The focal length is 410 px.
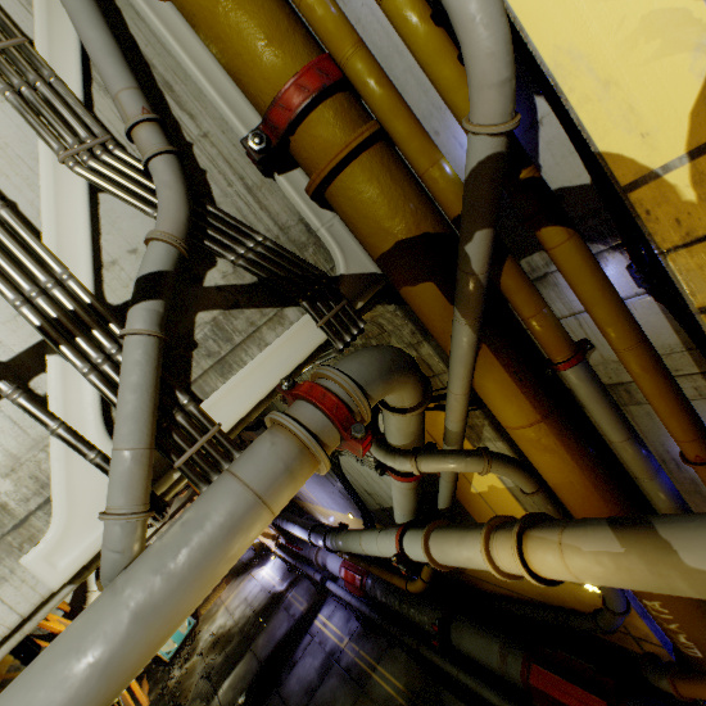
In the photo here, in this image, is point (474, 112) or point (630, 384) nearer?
point (474, 112)

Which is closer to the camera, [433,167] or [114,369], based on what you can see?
[114,369]

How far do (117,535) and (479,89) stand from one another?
3370 mm

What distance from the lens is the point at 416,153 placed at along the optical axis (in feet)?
10.6

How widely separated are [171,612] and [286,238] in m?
3.09

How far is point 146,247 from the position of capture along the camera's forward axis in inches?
125

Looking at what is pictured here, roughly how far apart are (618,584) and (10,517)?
418cm

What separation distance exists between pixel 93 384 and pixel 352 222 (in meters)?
2.44

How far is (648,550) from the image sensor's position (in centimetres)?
266

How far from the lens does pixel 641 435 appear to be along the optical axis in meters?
4.09

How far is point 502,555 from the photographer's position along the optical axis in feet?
13.3

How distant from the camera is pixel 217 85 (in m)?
3.84

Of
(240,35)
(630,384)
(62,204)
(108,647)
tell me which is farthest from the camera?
(630,384)

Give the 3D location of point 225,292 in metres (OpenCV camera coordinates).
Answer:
(-1.10, -0.52, 3.58)

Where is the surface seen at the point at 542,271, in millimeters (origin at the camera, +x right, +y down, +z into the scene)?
(1688, -722, 3637)

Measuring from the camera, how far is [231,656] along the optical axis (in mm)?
14112

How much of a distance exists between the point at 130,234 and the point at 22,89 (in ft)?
3.88

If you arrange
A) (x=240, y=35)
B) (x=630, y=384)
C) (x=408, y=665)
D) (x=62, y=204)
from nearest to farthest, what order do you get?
(x=62, y=204) → (x=240, y=35) → (x=630, y=384) → (x=408, y=665)

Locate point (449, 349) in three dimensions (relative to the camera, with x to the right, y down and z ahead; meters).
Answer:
(0.95, -0.03, 4.01)

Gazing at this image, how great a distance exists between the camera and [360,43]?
3.08 m

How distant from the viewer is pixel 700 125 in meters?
2.06

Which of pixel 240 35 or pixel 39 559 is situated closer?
pixel 39 559

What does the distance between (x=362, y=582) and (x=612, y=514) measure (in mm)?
8966
